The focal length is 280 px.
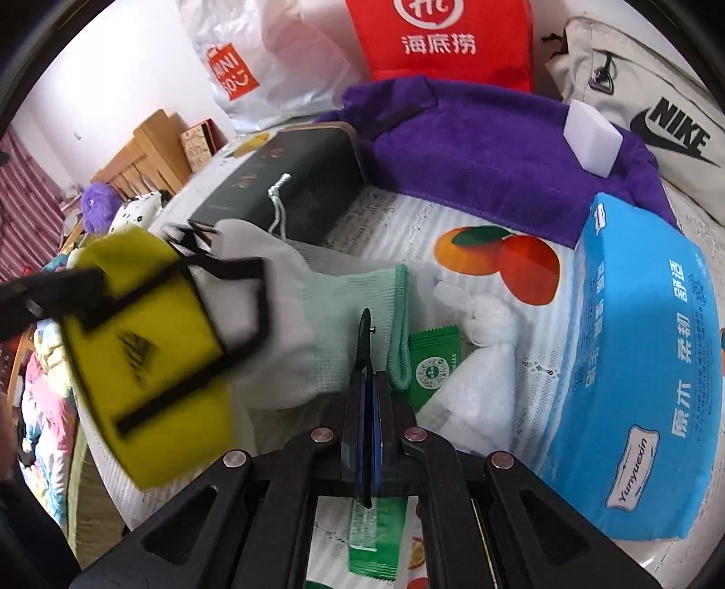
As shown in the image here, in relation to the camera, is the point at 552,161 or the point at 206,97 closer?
the point at 552,161

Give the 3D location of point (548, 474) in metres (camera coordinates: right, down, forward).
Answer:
(0.063, 0.058, 0.070)

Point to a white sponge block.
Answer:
[594,138]

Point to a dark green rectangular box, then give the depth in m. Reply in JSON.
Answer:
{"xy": [290, 190], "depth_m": 0.153}

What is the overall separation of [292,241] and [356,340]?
0.274 ft

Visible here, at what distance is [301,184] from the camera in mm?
158

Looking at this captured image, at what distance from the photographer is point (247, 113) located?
0.341 meters

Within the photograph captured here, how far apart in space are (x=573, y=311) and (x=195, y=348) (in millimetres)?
183

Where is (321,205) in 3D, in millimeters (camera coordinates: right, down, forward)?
(-32, -71, 181)

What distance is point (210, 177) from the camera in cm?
33.7

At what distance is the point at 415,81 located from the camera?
27.2 centimetres

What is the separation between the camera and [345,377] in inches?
4.72

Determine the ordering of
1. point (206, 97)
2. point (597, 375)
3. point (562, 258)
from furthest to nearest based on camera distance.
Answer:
1. point (206, 97)
2. point (562, 258)
3. point (597, 375)

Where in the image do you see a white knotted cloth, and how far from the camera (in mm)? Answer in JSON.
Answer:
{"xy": [480, 363], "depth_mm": 113}

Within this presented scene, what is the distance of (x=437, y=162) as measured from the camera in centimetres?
16.7

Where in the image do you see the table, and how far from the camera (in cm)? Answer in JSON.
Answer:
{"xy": [399, 227], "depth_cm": 19.0}

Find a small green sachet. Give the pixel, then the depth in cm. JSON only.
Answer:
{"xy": [433, 363], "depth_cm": 12.9}

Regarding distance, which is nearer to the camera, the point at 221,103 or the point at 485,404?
the point at 485,404

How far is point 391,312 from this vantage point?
0.447 feet

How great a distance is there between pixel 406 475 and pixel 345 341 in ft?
0.230

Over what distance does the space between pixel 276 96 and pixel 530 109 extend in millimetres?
336

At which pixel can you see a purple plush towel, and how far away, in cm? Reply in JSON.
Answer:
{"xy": [476, 150], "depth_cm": 21.4}

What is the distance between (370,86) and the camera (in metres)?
0.272
